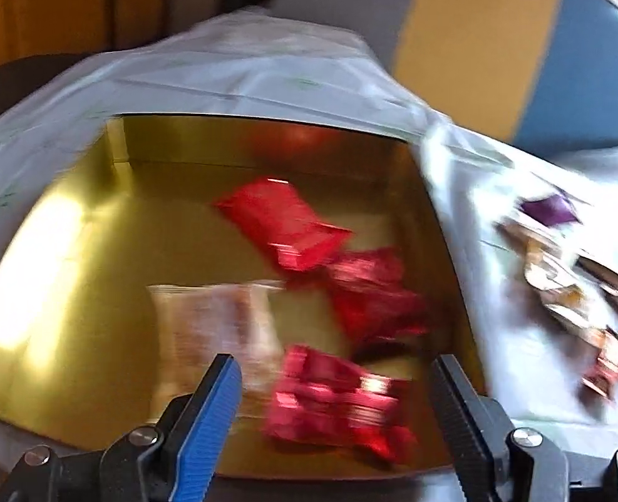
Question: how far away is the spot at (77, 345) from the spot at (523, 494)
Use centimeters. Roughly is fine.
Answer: 24

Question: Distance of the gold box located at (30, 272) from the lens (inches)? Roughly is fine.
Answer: 8

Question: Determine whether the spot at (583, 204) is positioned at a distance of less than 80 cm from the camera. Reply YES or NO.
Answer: YES

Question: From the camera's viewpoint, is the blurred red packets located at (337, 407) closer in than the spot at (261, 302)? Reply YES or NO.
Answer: YES

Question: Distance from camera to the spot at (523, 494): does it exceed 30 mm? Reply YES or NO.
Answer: YES

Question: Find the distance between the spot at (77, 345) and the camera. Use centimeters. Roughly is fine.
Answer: 21

